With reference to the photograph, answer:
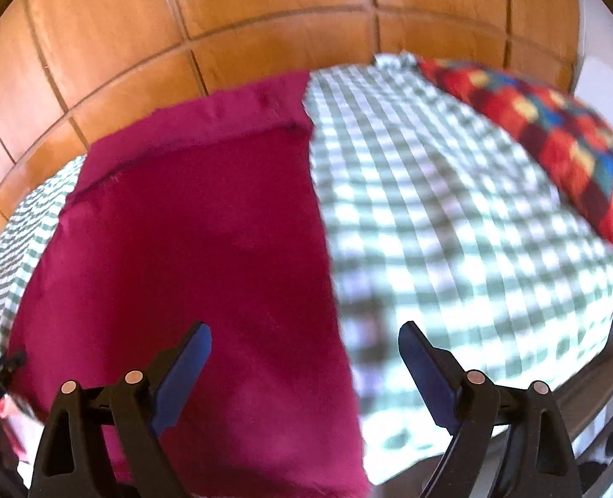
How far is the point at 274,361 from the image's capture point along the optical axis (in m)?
0.12

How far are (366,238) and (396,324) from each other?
0.195 ft

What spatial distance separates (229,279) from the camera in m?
0.15

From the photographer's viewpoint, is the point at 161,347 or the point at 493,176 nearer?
the point at 161,347

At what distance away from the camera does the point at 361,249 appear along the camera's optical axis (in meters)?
0.15

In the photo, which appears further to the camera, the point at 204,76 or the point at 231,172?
the point at 204,76

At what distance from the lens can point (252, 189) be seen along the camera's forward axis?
0.20m

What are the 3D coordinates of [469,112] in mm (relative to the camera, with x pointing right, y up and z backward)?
(195, 165, -233)

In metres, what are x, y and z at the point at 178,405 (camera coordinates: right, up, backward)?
(-0.042, -0.051, -0.067)

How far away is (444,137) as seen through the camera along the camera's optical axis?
0.23 metres

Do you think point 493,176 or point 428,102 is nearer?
point 493,176

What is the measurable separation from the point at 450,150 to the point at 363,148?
3.54 inches

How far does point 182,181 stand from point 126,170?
13.3 centimetres

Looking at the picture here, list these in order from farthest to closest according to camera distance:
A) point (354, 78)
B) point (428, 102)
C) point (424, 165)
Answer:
point (354, 78) > point (428, 102) > point (424, 165)

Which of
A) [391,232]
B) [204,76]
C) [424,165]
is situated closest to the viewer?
[391,232]

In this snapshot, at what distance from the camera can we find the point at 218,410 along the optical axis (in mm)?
105

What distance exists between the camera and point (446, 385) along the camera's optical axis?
0.06 m

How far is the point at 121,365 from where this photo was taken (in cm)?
12.2

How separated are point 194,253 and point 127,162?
0.23 meters

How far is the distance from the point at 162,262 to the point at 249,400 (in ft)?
0.38

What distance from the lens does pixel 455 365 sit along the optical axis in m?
0.07

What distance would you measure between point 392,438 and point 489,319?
0.08 meters

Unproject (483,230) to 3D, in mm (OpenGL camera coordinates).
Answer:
(122, 13, -149)
